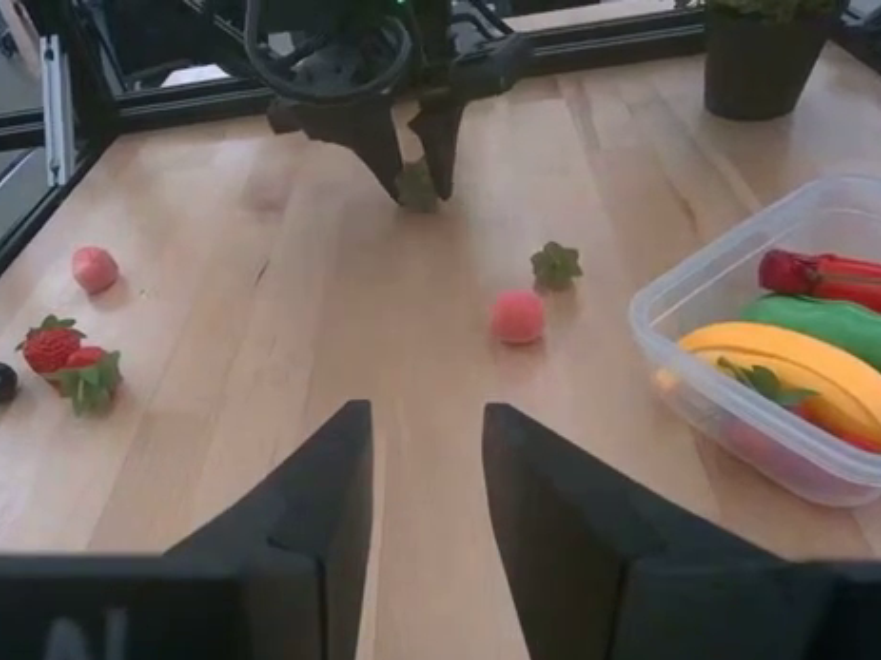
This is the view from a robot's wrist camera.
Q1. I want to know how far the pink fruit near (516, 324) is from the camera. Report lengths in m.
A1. 0.330 m.

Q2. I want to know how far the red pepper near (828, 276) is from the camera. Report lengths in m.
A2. 0.292 m.

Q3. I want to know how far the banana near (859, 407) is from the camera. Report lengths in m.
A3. 0.240 m.

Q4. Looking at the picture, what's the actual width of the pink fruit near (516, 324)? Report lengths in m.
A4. 0.027 m.

